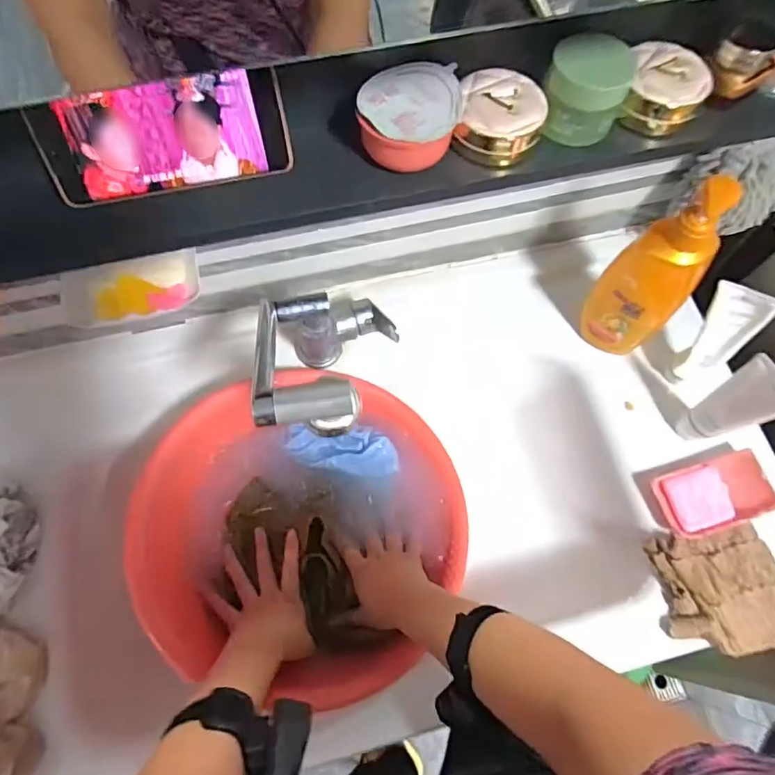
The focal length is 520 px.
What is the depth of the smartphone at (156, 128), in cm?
37.2
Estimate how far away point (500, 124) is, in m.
0.393
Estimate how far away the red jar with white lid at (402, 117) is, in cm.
39.4
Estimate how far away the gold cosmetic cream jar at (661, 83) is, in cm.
42.8
